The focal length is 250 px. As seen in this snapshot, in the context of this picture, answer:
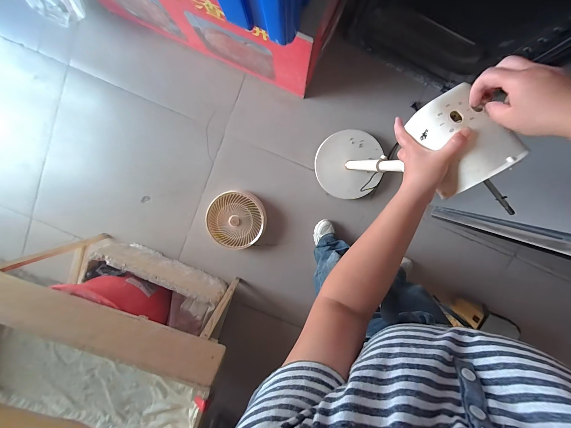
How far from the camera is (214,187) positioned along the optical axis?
1.23m

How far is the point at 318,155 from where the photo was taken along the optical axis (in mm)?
1160

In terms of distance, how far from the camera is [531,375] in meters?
0.20

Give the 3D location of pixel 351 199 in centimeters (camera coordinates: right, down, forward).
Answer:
(31.9, -6.8, 118.6)

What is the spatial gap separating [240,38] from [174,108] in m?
0.56

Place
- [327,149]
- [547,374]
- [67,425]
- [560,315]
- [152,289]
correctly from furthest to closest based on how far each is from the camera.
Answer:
[560,315], [327,149], [152,289], [67,425], [547,374]

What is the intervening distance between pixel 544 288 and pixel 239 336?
1.61m

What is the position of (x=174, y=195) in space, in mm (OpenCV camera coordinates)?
(-591, -100, 1315)

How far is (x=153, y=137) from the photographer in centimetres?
126.8

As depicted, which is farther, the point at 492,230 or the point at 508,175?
the point at 508,175

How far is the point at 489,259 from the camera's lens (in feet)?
4.48

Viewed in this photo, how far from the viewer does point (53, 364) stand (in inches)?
29.17

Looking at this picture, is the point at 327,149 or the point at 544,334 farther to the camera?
the point at 544,334

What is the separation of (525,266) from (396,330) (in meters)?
1.50

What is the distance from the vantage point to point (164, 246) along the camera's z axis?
132.4 cm

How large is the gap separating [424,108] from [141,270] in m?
1.12

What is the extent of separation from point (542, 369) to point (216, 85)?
1.33m

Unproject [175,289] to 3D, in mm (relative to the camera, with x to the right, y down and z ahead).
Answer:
(-456, 313, 1022)

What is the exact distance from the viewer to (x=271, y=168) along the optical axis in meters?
1.23

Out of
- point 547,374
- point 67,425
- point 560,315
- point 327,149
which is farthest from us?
point 560,315

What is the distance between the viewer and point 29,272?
4.127 feet

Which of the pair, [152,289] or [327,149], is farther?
[327,149]

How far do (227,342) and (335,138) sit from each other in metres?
1.15
